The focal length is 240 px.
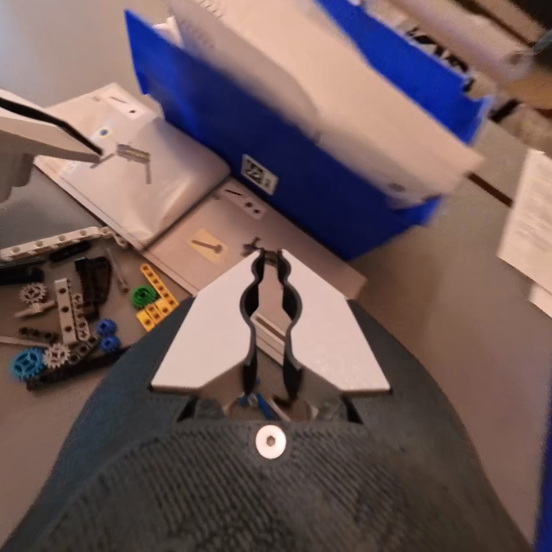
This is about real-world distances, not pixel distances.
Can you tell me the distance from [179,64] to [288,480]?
26.4 cm

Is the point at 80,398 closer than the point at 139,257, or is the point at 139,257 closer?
the point at 80,398

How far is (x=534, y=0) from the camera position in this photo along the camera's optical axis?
0.193m

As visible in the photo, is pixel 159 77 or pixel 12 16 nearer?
pixel 159 77

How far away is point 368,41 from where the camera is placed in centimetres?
27.1

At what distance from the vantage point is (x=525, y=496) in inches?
8.94

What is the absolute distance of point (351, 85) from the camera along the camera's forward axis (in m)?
0.147

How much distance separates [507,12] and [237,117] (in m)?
0.239

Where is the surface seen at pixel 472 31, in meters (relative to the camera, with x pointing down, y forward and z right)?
(-0.209, 0.209, 0.168)

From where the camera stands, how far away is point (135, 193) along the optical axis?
218 mm

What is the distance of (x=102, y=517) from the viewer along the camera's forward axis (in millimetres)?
41

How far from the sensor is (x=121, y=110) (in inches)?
10.53

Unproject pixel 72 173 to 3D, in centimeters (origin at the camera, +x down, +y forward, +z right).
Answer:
(-9.8, 22.7, -19.4)

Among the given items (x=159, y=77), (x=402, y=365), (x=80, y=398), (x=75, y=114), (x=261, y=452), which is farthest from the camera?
(x=75, y=114)

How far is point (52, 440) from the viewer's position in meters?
0.168

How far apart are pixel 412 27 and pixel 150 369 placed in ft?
6.599

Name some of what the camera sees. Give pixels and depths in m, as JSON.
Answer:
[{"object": "yellow beam", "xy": [159, 287], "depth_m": 0.212}, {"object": "booklet", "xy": [201, 233], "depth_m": 0.239}, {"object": "light blue gear", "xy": [25, 364], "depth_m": 0.174}]

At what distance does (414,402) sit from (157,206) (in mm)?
232
